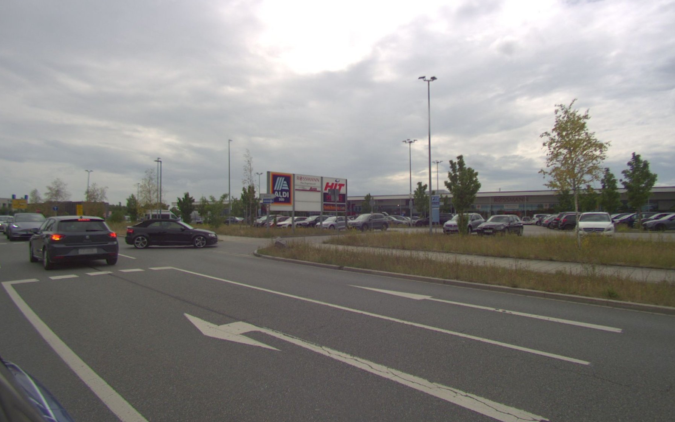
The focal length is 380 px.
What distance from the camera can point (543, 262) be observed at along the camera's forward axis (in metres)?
12.3

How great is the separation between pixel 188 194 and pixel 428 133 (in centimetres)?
3824

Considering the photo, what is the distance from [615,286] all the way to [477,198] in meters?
15.5

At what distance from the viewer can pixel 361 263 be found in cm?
1125

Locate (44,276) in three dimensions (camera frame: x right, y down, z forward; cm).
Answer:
(-704, 153, 906)

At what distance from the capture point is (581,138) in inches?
525

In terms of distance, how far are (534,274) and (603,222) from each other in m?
14.1

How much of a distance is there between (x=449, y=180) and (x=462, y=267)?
42.8 feet

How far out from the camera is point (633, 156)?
29288 millimetres

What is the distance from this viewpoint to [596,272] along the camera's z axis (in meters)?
10.5

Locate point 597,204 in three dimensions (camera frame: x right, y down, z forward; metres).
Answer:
(31.35, -0.76, 45.41)

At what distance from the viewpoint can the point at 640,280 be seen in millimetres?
8821

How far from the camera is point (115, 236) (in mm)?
11051

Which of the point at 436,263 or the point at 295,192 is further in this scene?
the point at 295,192

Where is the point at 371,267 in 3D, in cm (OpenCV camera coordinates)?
(98, 160, 1096)

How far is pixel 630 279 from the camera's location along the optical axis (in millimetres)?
8350

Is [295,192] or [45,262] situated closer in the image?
[45,262]

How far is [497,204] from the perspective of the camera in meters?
78.7

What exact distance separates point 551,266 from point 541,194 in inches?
2697

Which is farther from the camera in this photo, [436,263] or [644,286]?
[436,263]

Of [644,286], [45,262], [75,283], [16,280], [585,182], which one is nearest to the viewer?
[644,286]

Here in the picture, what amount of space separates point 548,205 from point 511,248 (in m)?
67.4

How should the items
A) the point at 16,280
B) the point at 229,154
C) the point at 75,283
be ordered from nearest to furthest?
the point at 75,283 → the point at 16,280 → the point at 229,154
